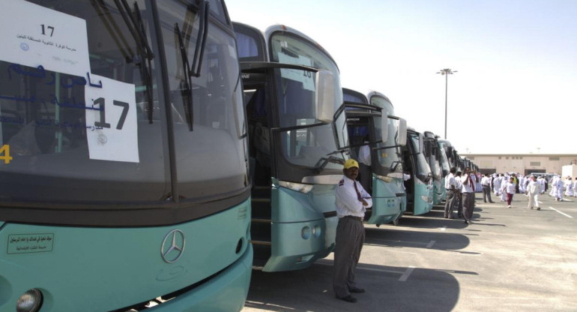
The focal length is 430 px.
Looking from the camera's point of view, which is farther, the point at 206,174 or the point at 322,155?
the point at 322,155

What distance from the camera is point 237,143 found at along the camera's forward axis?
11.8 feet

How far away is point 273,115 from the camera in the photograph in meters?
5.37

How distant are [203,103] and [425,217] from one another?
15496 mm

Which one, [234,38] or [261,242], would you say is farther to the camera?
[261,242]

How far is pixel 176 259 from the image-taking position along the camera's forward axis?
2.57 metres

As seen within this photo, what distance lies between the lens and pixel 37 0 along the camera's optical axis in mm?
2025

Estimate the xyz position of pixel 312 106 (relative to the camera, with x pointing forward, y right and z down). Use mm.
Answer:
(5668, 320, -644)

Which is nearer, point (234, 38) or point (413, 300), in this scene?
point (234, 38)

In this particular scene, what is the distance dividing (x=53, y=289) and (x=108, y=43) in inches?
51.3

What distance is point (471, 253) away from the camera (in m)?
9.15

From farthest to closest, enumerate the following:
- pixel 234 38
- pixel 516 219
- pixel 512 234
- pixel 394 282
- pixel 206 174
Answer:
pixel 516 219 > pixel 512 234 > pixel 394 282 > pixel 234 38 > pixel 206 174

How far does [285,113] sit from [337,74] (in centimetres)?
172

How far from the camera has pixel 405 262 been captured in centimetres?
813

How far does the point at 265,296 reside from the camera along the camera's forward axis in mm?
5805

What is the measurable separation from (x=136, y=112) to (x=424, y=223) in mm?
13712

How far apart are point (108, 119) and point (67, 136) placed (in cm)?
24

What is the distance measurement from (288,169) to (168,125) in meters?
2.76

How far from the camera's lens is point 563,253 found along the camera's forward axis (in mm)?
9398

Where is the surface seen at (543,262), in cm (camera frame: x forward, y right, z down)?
(836, 494, 205)

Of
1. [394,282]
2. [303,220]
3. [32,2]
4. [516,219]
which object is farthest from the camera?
[516,219]

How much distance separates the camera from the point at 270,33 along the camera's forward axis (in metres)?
5.54

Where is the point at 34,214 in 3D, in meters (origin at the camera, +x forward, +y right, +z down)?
(1.87, -1.10, 0.25)
